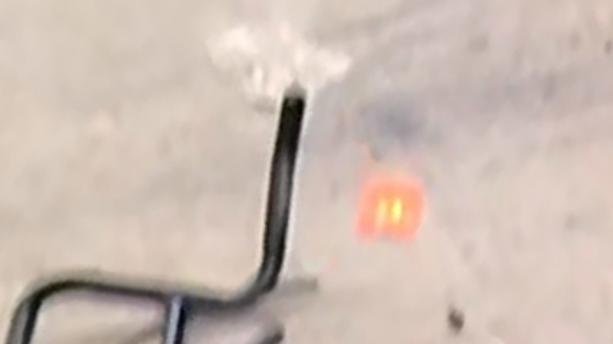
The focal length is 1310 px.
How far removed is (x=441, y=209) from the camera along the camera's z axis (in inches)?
43.75

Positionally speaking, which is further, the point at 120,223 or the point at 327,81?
the point at 327,81

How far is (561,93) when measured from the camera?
124.5 centimetres

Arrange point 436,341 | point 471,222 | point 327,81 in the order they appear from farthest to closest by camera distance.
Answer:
1. point 327,81
2. point 471,222
3. point 436,341

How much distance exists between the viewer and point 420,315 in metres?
1.01

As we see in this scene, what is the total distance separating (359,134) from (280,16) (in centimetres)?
18.8

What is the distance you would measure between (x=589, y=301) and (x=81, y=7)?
1.957 feet

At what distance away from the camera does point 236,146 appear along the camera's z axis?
118.7cm

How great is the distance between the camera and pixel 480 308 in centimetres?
102.6

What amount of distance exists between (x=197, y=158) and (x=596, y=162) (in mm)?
353

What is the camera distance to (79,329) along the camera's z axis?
98.3 cm

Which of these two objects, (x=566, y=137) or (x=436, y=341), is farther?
(x=566, y=137)

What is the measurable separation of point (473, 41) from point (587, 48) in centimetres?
11.4

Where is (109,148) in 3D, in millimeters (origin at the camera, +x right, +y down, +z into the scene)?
(-174, -21, 1193)

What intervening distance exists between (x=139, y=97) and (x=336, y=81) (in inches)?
7.19

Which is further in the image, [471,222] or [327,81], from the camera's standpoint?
[327,81]

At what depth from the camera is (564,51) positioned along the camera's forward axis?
4.179 feet

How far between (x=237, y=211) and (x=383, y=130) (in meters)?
0.16

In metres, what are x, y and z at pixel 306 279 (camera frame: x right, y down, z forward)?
(0.000, 0.086, 1.047)

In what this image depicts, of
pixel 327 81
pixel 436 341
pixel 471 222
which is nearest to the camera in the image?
pixel 436 341

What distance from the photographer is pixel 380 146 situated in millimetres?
1176

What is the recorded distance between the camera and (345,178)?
1.14m

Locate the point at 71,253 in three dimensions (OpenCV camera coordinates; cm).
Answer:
(-18.8, 6.6, 107.5)
